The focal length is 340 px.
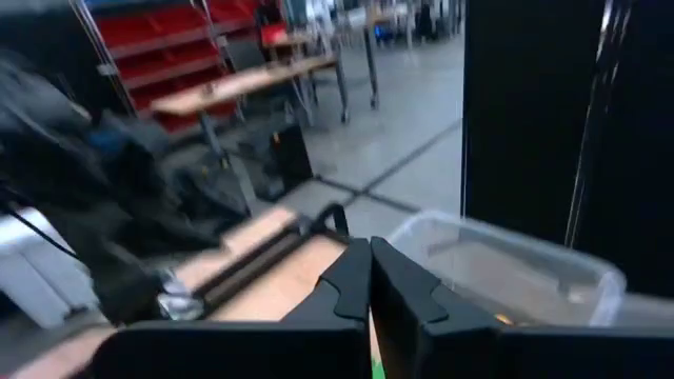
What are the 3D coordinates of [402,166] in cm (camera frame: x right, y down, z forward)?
(52.4, -20.4, 283.2)

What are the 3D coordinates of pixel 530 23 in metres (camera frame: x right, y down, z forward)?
(0.641, -0.564, 1.138)

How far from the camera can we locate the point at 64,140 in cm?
29.9

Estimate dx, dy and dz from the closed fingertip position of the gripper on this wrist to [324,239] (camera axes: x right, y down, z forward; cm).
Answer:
(-4.2, 8.8, 65.1)

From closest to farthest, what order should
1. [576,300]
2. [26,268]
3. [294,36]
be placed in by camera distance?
[576,300] < [26,268] < [294,36]

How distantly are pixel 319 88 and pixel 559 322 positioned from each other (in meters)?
4.51

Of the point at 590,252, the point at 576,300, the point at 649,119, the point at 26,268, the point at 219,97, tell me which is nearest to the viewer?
the point at 576,300

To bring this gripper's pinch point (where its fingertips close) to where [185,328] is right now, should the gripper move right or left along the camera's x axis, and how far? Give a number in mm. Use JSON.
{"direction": "left", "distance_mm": 26}

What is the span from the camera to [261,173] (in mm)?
2697

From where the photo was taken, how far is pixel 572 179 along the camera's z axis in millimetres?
1284

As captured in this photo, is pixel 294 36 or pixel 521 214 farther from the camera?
pixel 294 36

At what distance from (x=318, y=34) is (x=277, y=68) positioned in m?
0.62

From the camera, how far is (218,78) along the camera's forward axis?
4319 mm

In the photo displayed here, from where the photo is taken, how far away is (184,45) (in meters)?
3.96

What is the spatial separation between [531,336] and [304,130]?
4.12 meters

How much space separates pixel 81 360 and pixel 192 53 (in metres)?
4.15

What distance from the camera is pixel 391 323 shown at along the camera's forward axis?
79 millimetres

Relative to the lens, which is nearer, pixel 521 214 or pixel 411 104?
pixel 521 214

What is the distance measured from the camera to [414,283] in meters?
0.07

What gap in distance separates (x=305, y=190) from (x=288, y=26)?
7.247 feet

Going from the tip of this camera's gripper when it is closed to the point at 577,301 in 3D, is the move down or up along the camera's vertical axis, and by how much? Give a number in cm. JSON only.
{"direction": "down", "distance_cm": 11.6}

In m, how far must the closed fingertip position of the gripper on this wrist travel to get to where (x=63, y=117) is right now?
0.33

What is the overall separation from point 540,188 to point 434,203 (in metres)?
0.90

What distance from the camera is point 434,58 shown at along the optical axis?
215.31 inches

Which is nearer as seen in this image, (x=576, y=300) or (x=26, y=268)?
(x=576, y=300)

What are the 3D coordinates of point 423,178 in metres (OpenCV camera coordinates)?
(0.639, -0.099, 2.590)

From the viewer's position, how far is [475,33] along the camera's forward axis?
51.99 inches
